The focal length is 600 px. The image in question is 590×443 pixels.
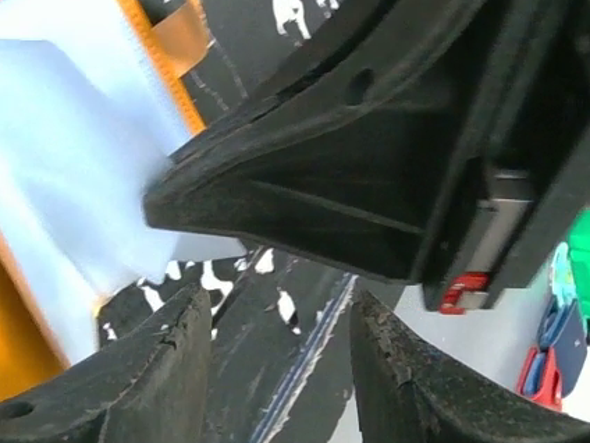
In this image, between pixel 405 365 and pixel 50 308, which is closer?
pixel 405 365

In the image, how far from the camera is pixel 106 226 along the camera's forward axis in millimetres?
188

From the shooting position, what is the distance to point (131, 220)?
19.2 centimetres

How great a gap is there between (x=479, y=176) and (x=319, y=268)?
205 millimetres

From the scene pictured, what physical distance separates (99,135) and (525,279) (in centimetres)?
13.3

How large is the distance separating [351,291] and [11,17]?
0.756 ft

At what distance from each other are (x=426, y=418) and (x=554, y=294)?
711mm

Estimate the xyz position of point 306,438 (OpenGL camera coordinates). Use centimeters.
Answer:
(0.6, -11.7, -32.3)

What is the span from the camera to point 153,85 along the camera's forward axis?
0.720ft

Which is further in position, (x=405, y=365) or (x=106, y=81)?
(x=106, y=81)

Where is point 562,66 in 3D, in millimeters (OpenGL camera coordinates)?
(51, 30, -116)

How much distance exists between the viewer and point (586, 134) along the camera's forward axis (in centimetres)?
11.0

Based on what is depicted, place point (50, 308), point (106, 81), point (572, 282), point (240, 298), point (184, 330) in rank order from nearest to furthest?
point (184, 330) → point (50, 308) → point (106, 81) → point (240, 298) → point (572, 282)

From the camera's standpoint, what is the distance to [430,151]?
0.465ft

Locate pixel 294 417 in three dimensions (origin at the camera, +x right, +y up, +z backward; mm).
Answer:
(0, -102, -313)

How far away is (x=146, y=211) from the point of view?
170 mm

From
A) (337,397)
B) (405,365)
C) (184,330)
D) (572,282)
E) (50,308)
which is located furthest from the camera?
(572,282)

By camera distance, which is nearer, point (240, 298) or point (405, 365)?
point (405, 365)

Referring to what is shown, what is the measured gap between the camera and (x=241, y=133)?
0.15 m

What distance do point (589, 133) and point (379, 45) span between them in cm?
4.4

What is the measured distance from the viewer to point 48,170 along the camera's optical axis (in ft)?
0.58

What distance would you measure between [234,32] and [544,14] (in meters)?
0.19

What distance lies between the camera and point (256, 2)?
0.923 feet
